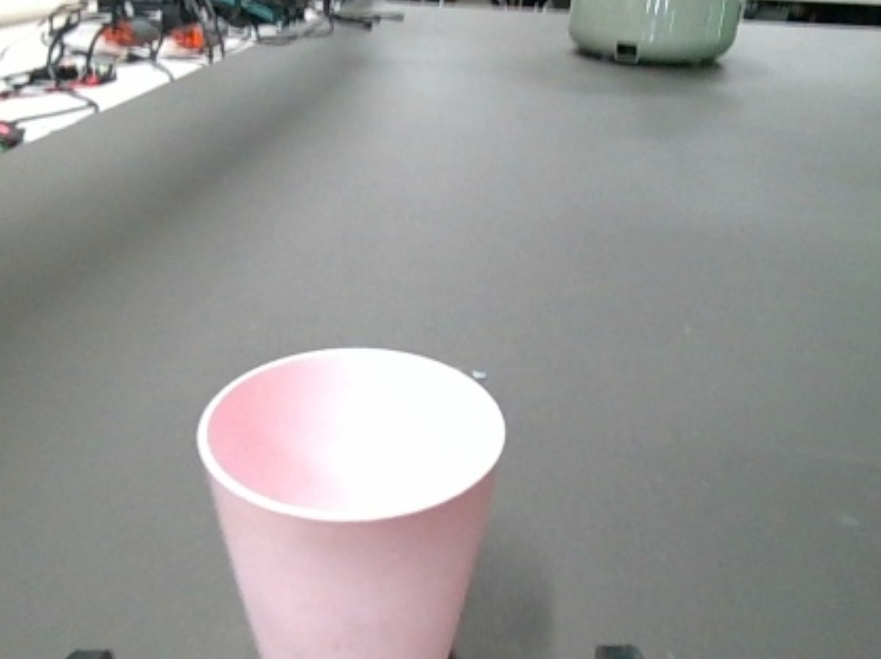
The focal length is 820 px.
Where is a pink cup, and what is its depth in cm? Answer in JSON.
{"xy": [351, 459], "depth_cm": 24.2}
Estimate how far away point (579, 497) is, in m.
0.311
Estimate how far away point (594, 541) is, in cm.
29.0
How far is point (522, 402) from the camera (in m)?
0.370
